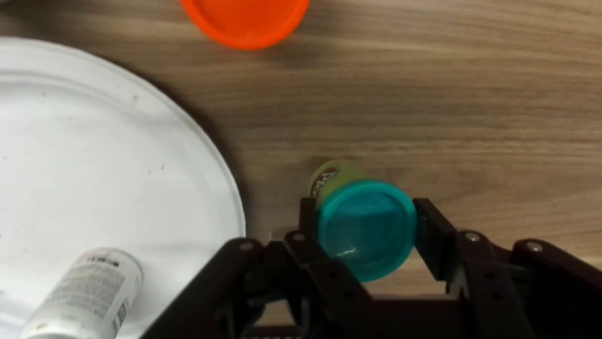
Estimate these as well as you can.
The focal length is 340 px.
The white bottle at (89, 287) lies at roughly 19.8cm from the camera.
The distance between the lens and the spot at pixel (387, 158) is 22.8cm.
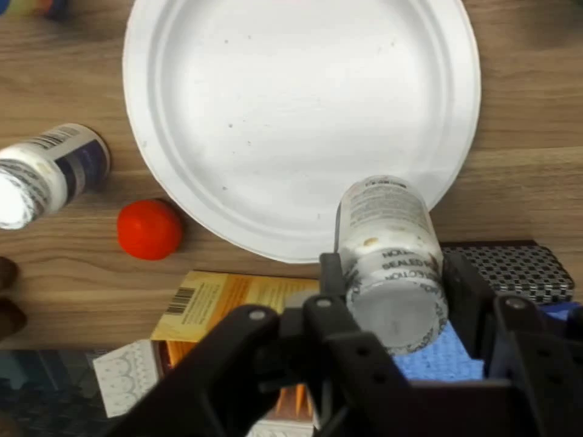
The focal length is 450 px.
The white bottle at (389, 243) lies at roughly 16.4cm from the camera.
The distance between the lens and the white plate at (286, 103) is 29.4cm.
